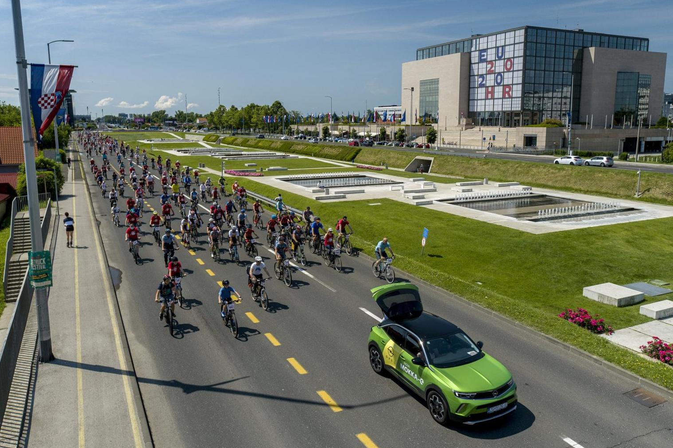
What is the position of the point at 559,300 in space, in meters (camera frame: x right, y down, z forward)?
(8.29, 2.83, 18.34)

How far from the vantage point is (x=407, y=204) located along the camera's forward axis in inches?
1482

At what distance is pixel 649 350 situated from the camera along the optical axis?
13.3 m

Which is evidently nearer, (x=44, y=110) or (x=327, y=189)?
(x=44, y=110)

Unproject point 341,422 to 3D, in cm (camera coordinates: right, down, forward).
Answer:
(11, 407, 1022)

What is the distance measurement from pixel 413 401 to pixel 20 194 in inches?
1445

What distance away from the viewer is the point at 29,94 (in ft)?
44.7

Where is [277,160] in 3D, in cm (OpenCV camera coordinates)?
(-889, -962, 7539)

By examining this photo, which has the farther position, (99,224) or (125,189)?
(125,189)

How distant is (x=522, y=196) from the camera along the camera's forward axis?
42.8 meters

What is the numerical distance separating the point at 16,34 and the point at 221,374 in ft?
30.5

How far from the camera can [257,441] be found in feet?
31.5

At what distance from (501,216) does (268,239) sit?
16.1m

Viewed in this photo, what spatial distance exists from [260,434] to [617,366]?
8962 millimetres

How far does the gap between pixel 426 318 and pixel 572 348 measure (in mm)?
4549

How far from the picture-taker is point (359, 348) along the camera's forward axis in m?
13.7

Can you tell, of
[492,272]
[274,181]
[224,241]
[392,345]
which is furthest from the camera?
[274,181]

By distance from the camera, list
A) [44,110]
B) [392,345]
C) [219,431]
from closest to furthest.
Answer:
[219,431], [392,345], [44,110]

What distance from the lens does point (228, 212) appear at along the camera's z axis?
96.5 ft

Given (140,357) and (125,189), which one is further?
(125,189)

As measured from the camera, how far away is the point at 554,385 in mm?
11607

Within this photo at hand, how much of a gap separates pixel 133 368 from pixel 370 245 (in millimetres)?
14643

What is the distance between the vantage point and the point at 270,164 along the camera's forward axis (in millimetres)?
69092
